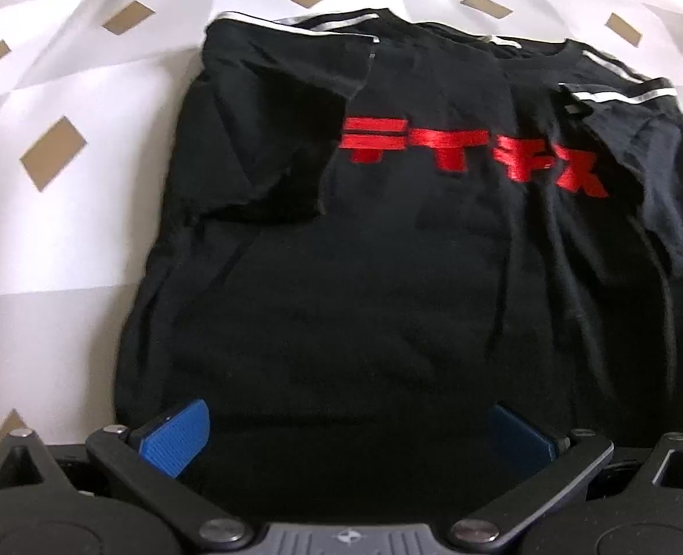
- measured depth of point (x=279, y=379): 171 mm
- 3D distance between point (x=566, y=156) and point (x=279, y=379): 195 mm
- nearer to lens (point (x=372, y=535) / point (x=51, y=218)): point (x=372, y=535)
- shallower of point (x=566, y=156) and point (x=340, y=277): point (x=340, y=277)
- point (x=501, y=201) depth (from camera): 206 mm
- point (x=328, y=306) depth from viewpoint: 183 mm
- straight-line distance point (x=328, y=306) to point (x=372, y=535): 129 mm
